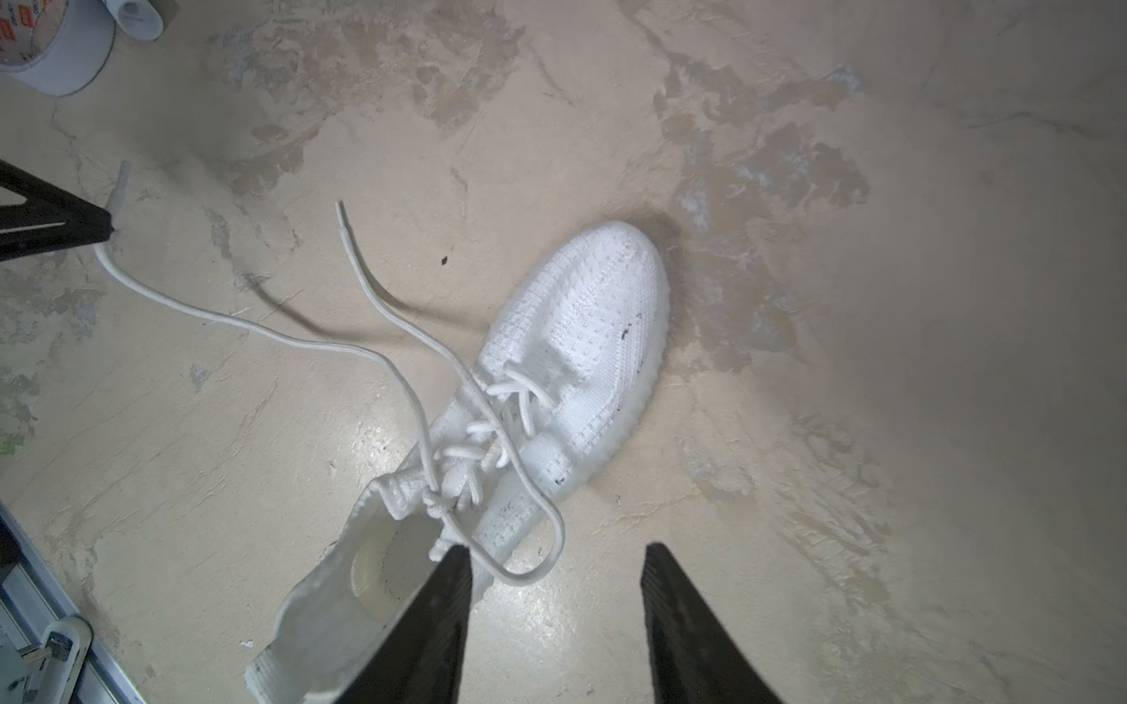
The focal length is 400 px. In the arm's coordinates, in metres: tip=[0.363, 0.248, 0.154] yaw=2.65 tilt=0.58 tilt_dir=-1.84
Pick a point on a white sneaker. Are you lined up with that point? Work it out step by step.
White sneaker: pixel (569, 360)
Spot straight below the gripper: (585, 472)
Gap right in the image ≈ -0.007 m
Gap up in the image ≈ 0.055 m
Image right, in the arm's axes = (cos(yaw), sin(yaw)) = (cos(2.65), sin(2.65)) = (-0.882, 0.472)
Image up, in the arm's axes = (-sin(yaw), cos(yaw)) = (-0.472, -0.882)
Move = gap right × image right + gap up × image up = -0.007 × (-0.882, 0.472) + 0.055 × (-0.472, -0.882) = (-0.020, -0.052) m
Target = tip + move = (0.363, 0.248) + (-0.020, -0.052) = (0.343, 0.196) m
Distance to move = √((-0.020)² + (-0.052)²) = 0.056 m
Lined up (within 0.02 m)? 0.056 ≥ 0.02, so no
